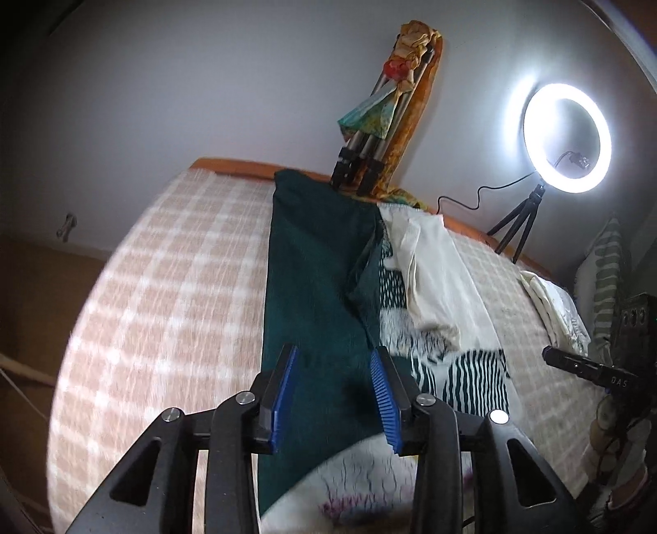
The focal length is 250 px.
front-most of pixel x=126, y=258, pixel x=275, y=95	pixel x=126, y=258
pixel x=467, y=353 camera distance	24.9 cm
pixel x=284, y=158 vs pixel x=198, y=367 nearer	pixel x=198, y=367
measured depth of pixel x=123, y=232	48.8 cm
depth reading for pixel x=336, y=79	32.1 cm
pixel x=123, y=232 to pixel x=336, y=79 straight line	61.9 cm
